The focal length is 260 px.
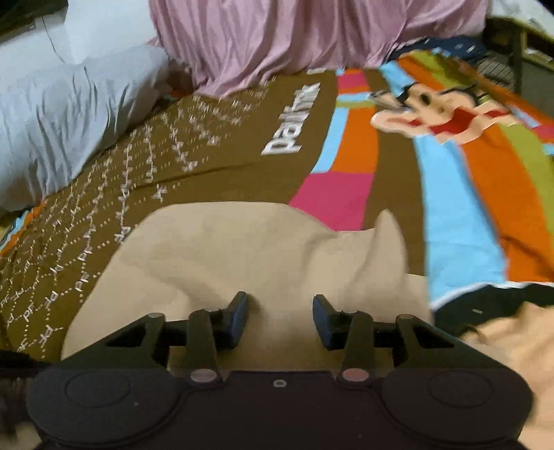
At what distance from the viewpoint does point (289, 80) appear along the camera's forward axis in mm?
754

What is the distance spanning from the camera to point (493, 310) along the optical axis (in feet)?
0.472

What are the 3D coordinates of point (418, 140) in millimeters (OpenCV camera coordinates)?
(227, -163, 361)

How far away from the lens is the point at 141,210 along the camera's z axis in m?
0.381

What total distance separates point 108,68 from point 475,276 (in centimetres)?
119.7

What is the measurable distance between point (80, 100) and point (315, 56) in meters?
0.954

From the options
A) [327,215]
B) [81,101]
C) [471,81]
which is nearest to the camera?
[327,215]

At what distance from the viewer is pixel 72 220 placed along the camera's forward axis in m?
0.439

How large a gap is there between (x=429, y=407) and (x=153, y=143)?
0.740 metres

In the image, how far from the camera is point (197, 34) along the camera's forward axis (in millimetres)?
858

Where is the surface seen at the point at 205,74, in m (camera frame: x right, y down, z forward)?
(-0.373, -0.820, 1.069)

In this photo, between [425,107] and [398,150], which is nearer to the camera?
[398,150]

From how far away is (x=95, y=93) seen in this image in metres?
0.640

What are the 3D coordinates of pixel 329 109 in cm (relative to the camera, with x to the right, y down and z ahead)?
(10.8, -28.3, 51.2)

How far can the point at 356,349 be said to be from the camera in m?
0.067

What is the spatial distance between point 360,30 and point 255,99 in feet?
2.154

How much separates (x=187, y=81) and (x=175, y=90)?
9.9 centimetres

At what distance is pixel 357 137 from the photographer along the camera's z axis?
0.402 meters

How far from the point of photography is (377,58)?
2.693 ft

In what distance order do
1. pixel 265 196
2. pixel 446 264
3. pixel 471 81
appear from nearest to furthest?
pixel 446 264, pixel 265 196, pixel 471 81

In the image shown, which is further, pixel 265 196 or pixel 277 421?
pixel 265 196

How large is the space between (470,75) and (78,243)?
938 mm

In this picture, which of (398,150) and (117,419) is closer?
(117,419)
